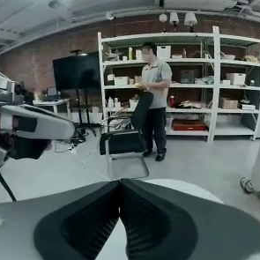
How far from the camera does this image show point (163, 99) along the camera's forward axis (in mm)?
1939

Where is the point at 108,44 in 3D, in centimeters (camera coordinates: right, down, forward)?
(-49.9, -197.0, 268.7)

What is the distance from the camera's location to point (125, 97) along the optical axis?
3.121m

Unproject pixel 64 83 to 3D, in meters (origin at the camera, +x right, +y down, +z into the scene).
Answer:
(-1.634, -1.151, 2.989)

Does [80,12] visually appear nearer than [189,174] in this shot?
No

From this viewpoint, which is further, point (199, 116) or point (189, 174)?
point (199, 116)

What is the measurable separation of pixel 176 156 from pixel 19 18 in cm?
508.2

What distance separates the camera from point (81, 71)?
2849 mm

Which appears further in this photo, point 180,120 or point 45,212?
point 180,120

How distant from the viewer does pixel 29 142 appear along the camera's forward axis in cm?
17.6

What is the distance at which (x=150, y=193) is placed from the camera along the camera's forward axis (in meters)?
0.085

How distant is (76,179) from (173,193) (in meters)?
1.999

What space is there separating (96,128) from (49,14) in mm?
3386

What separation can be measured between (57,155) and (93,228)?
2640 mm

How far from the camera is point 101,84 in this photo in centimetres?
273.1

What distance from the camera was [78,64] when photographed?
2.803 m

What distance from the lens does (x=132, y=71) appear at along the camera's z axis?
3.017 metres

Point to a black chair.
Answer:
(124, 141)
